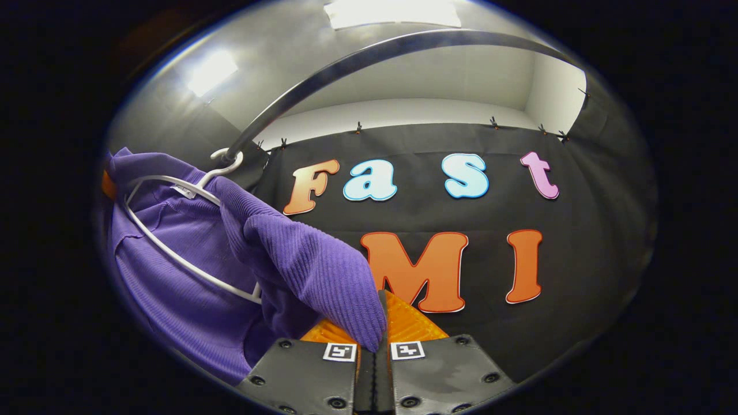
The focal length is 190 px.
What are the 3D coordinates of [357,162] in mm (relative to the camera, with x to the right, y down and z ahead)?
(-68, -289, 927)

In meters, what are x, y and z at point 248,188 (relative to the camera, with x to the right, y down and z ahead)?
(-0.834, -0.179, 1.055)

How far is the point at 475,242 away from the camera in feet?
1.88

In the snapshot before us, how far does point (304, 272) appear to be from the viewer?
0.12 m

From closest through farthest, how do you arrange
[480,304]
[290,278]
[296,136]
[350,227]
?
[290,278]
[480,304]
[350,227]
[296,136]

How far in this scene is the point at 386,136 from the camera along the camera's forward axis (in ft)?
3.17

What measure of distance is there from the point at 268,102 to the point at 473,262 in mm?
2699

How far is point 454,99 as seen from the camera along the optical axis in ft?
5.76

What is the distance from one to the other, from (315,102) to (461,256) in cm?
259.1

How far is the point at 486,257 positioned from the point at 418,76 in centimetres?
219.5

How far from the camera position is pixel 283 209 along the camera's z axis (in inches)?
36.30

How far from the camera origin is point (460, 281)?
0.54 m

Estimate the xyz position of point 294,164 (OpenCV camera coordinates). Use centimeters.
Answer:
(-48.7, -34.5, 108.5)

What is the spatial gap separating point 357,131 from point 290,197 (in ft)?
2.02

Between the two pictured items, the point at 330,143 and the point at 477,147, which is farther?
the point at 330,143

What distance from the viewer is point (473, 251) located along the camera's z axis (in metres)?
0.56

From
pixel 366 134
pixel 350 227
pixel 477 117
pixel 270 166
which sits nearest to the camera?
pixel 350 227

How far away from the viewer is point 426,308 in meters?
0.53

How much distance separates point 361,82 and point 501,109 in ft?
5.86

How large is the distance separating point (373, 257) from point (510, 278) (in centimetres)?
51.9

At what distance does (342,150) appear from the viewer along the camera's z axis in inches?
39.82

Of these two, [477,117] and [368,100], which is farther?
[368,100]

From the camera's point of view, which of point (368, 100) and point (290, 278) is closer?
point (290, 278)
